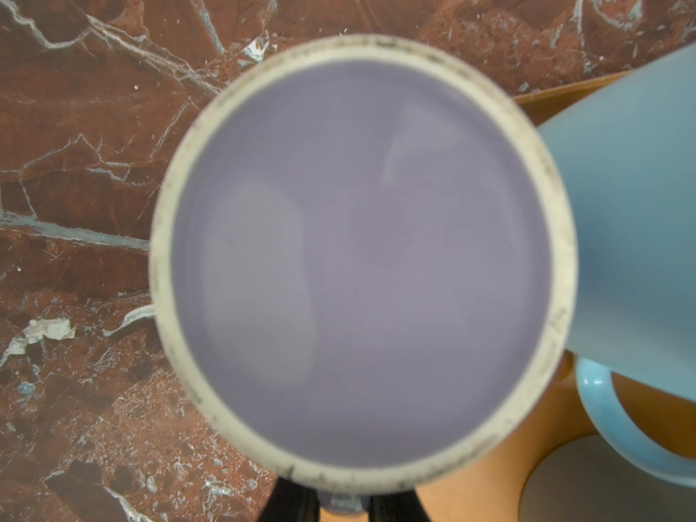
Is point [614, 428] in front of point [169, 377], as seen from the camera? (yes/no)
Yes.

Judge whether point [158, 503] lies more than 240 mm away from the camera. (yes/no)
No.

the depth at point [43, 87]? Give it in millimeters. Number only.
155

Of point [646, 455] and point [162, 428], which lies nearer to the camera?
point [646, 455]

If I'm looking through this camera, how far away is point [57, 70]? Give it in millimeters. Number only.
154

